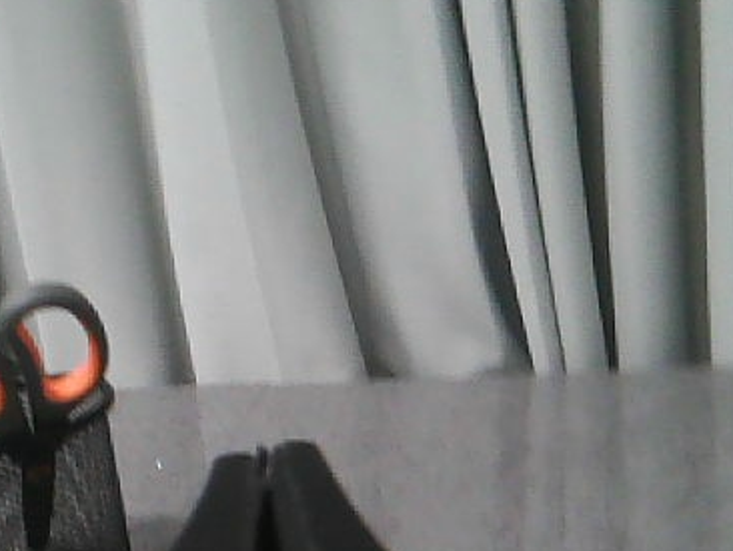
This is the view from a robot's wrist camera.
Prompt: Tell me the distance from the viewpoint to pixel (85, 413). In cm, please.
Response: 41.2 centimeters.

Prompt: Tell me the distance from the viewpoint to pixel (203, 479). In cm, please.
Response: 56.0 centimeters.

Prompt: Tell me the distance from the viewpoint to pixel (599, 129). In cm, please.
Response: 68.6 centimeters.

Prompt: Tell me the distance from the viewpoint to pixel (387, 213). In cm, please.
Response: 71.7 centimeters.

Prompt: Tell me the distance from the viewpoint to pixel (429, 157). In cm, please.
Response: 69.7 centimeters.

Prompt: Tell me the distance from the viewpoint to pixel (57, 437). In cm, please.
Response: 40.1 centimeters.

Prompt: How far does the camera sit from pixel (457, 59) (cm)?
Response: 67.8 centimeters.

